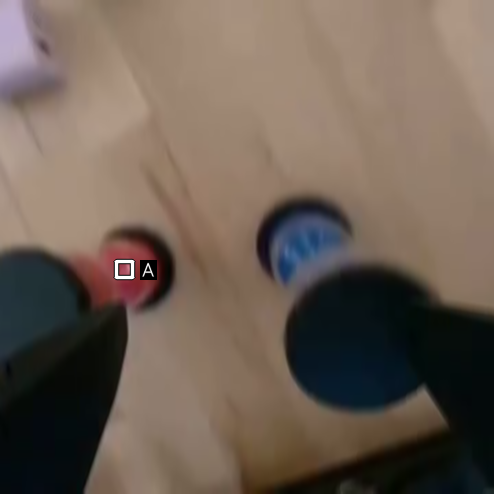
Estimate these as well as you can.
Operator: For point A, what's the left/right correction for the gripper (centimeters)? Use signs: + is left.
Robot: 5.8
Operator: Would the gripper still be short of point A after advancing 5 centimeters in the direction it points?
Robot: yes
